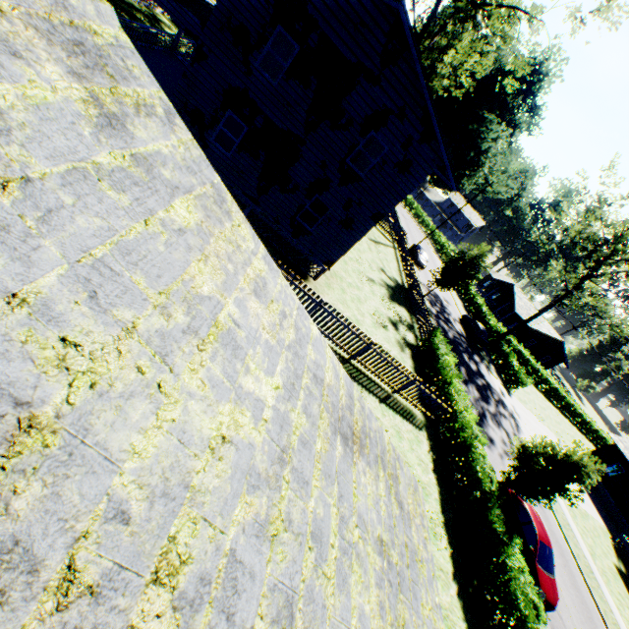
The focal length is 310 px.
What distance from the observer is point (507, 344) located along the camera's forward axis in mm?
38719

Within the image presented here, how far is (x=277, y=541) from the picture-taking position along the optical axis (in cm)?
188

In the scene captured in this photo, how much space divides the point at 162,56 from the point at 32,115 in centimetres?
2429

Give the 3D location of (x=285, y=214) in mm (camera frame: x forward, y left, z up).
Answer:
(15539, 1433, 4929)

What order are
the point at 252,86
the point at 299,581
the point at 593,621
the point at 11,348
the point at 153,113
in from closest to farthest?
the point at 11,348
the point at 299,581
the point at 153,113
the point at 252,86
the point at 593,621

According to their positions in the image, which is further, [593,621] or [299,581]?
[593,621]

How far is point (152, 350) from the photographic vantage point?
1.57 metres

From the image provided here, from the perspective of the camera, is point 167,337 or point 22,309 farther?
point 167,337

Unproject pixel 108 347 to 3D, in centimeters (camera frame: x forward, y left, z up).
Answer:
(138, 90, -14)

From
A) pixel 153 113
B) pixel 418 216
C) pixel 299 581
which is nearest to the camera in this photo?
pixel 299 581

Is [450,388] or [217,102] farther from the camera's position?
[450,388]

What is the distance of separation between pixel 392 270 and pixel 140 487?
3089 centimetres

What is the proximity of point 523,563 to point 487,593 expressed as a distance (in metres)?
1.87

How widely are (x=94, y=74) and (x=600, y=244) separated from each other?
4472 centimetres

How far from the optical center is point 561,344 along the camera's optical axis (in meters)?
53.1

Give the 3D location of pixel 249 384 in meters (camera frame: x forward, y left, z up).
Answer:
(2.16, 0.45, -0.48)

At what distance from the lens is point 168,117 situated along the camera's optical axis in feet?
7.93

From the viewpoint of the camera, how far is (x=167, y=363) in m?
1.62

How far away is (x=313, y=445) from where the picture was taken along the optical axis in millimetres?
2631

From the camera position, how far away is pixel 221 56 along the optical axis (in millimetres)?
12273

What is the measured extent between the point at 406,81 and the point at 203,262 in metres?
13.8

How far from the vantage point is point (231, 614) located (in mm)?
1454

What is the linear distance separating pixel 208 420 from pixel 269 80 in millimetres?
14693
